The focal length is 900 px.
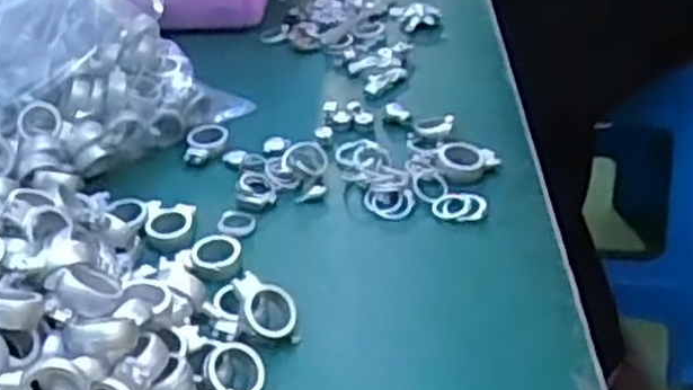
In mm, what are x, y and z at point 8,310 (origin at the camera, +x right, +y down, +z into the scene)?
(-127, 44, 328)

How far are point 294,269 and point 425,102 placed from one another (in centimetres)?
16.0

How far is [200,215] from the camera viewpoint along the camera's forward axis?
48.6 cm

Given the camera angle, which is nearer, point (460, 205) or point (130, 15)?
point (460, 205)

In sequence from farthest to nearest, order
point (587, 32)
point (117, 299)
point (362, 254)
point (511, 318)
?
point (587, 32) > point (362, 254) > point (511, 318) > point (117, 299)

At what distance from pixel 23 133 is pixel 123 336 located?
224 millimetres

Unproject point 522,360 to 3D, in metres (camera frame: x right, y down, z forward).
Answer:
(0.075, 0.071, 0.406)

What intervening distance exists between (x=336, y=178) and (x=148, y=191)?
0.352 ft

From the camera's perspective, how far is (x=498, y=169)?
0.507 m

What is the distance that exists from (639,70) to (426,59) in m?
0.524

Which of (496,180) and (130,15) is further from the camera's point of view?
(130,15)

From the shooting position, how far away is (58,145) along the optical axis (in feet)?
1.634

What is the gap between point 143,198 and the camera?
49.2 centimetres

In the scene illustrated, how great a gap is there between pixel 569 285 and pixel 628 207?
109.6cm

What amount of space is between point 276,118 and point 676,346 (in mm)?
870

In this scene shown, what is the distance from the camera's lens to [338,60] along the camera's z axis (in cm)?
62.3

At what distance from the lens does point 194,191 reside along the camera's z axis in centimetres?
50.9

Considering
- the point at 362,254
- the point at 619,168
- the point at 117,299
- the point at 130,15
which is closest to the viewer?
the point at 117,299

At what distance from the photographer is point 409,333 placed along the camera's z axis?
0.423 meters

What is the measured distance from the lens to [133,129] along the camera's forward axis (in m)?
0.529

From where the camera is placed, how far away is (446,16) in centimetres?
65.5

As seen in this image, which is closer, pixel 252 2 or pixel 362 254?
pixel 362 254

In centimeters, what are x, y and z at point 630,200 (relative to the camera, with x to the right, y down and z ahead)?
(43.9, 0.6, 146.2)
